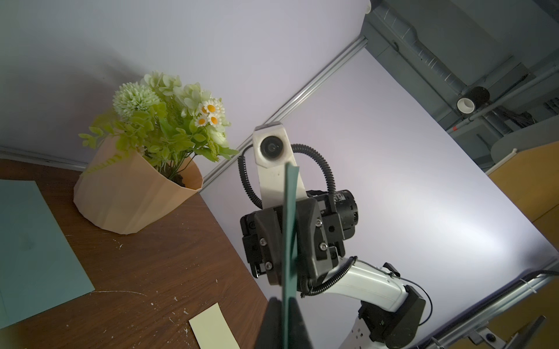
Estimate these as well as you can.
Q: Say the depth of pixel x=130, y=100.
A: ~29.1 centimetres
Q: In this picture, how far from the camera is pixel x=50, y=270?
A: ~28.6 centimetres
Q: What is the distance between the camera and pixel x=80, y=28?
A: ~28.9 centimetres
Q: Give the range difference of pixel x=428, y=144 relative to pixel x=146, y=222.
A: ~29.2 centimetres
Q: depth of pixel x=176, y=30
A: ~37.2 centimetres
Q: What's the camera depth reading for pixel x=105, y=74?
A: ~35.0 centimetres
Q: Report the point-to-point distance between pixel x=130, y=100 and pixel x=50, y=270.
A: ~26.1 centimetres
